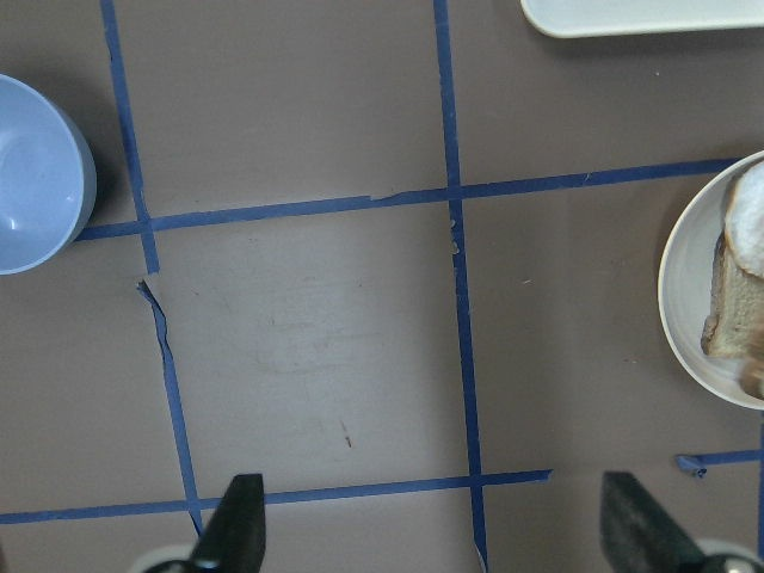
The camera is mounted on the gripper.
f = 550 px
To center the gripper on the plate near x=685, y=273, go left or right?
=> right
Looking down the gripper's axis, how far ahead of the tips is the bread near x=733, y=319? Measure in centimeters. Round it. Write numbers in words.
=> twenty-six centimetres
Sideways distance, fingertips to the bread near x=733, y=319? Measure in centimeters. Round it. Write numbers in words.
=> right by twenty-five centimetres
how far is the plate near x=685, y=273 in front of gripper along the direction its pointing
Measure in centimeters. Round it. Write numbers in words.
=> twenty-seven centimetres
